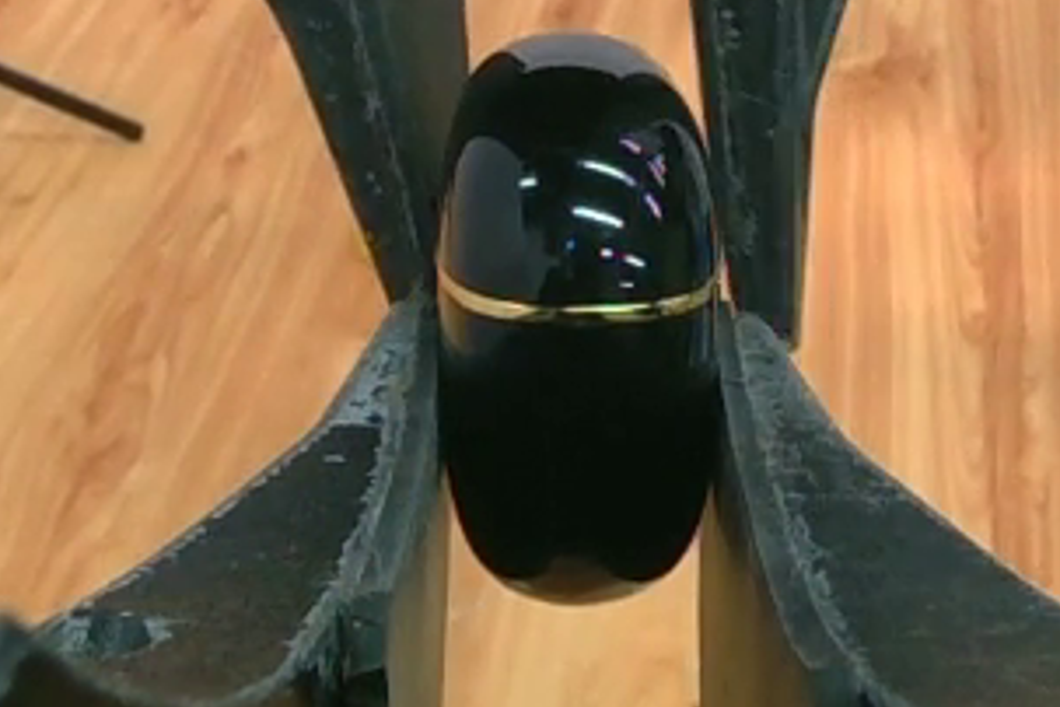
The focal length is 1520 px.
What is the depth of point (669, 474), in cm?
11.5
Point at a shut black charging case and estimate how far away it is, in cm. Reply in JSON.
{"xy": [578, 183], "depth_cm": 11.4}
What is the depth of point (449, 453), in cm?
11.8
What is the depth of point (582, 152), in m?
0.116
